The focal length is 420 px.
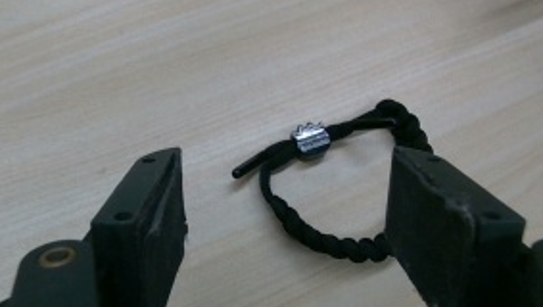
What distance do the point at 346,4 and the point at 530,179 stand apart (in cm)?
11.1

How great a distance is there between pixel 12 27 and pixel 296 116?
0.126m

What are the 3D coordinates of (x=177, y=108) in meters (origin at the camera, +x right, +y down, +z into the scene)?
(-0.039, -0.018, 0.169)

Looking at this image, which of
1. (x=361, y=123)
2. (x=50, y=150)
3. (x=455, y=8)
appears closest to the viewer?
(x=50, y=150)

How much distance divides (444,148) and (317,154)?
0.055 metres

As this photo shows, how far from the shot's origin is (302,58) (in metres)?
0.184

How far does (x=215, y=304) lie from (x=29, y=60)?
12.4 centimetres

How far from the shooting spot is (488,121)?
187 millimetres

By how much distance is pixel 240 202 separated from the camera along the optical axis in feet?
0.538

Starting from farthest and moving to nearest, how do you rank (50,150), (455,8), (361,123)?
(455,8) → (361,123) → (50,150)

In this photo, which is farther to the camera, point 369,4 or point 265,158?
point 369,4

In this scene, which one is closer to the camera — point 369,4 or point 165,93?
point 165,93

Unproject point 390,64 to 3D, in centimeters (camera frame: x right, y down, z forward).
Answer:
(5.3, -4.0, 18.9)

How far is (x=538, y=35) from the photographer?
0.676ft

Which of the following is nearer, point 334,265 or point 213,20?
point 334,265

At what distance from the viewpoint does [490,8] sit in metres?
0.207

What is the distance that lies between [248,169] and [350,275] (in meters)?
0.057

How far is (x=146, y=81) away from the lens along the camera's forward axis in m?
0.171

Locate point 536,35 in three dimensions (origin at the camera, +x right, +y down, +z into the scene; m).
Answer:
(0.128, -0.057, 0.206)

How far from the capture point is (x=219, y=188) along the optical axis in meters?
0.165

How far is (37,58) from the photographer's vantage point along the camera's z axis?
16.8cm

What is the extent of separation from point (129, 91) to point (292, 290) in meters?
0.102

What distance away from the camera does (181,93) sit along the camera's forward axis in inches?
6.74
